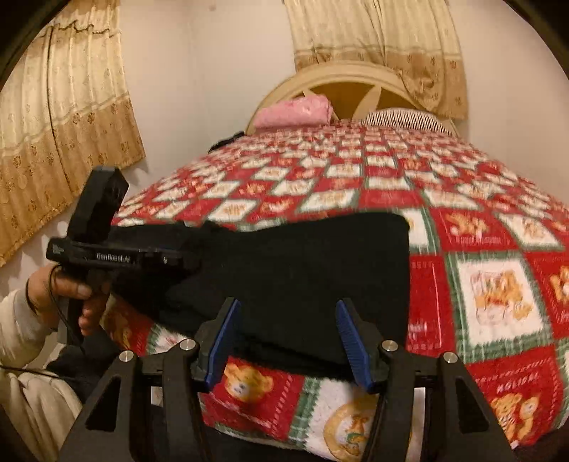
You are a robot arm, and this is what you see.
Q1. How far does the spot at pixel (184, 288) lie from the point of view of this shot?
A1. 8.0 in.

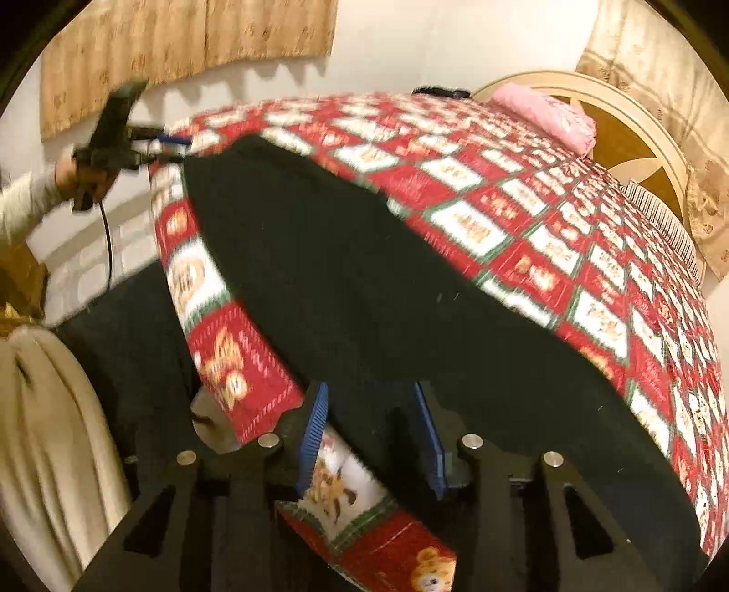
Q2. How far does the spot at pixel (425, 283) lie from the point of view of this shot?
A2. 7.6 in.

